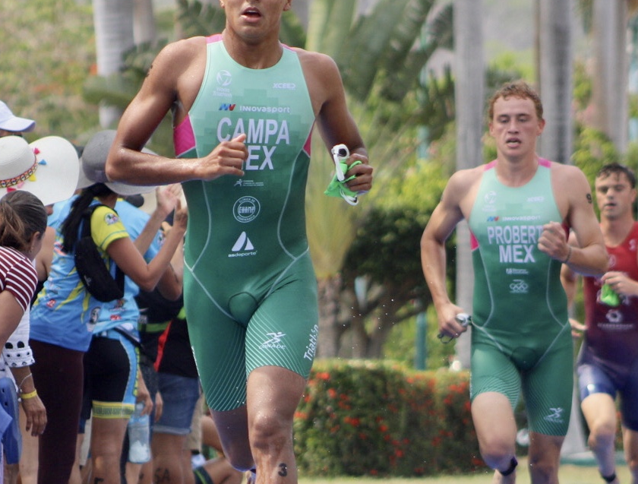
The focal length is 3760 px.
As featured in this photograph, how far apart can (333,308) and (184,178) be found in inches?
1962

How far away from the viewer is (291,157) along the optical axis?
1384cm

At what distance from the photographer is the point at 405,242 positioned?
6657 cm

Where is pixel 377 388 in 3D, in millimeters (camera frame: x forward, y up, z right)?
(45100, -1761, 707)

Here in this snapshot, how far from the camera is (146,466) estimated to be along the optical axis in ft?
72.2

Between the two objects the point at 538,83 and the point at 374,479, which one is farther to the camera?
the point at 538,83

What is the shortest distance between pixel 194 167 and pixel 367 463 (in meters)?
32.1

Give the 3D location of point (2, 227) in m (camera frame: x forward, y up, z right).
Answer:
(16.41, 0.06, -1.38)

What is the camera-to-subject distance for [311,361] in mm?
13510

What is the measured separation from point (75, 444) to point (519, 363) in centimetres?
226

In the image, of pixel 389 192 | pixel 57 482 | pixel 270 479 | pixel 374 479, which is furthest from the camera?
pixel 389 192

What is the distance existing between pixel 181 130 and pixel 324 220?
45.1 metres

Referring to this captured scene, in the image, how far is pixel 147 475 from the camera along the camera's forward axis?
22.1m

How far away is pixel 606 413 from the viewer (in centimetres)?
2328

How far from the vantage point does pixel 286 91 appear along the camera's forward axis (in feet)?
45.5

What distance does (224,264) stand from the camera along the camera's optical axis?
13.8 m

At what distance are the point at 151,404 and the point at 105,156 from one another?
2977mm

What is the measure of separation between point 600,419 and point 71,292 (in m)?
5.70

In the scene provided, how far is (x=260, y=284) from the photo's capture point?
13.7 m

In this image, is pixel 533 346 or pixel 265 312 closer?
pixel 265 312

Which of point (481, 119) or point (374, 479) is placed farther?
point (481, 119)

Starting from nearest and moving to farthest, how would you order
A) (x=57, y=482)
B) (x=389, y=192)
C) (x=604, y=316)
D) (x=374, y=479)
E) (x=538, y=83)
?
1. (x=57, y=482)
2. (x=604, y=316)
3. (x=374, y=479)
4. (x=538, y=83)
5. (x=389, y=192)

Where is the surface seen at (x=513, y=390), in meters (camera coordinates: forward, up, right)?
(18.39, -0.73, 0.95)
